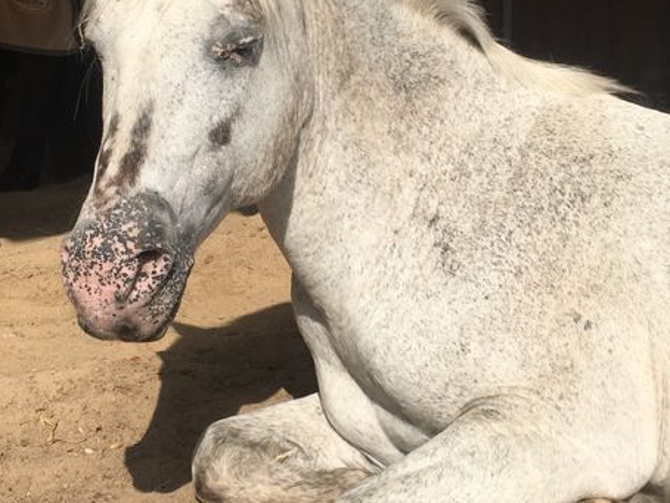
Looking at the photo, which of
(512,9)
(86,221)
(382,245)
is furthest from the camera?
(512,9)

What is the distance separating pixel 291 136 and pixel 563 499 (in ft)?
3.17

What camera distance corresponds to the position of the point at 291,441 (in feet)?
10.1

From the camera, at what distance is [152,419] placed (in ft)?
11.8

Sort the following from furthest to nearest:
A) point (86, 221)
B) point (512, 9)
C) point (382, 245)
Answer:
point (512, 9), point (382, 245), point (86, 221)

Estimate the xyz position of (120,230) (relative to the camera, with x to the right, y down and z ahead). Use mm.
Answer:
(-404, -40, 2299)

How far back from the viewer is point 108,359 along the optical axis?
13.0 ft

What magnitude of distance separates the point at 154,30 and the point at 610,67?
6.87 metres

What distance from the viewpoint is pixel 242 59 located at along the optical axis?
2.46 meters

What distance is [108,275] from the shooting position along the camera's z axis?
229 cm

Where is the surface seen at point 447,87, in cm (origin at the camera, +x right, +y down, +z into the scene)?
(27, -39, 287)

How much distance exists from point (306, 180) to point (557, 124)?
2.04 feet

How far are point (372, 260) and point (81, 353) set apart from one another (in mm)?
1605

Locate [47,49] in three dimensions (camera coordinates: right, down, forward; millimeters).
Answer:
(-1467, -1035, 6195)

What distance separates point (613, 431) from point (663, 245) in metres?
0.43

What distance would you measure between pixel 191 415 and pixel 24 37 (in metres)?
3.23

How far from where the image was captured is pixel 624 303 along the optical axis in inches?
104

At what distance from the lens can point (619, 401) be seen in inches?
102

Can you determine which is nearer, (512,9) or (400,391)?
(400,391)

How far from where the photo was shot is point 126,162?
7.71 ft

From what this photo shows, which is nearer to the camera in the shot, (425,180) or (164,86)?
(164,86)

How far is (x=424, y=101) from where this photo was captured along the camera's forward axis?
2.85 m

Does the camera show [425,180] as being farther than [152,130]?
Yes
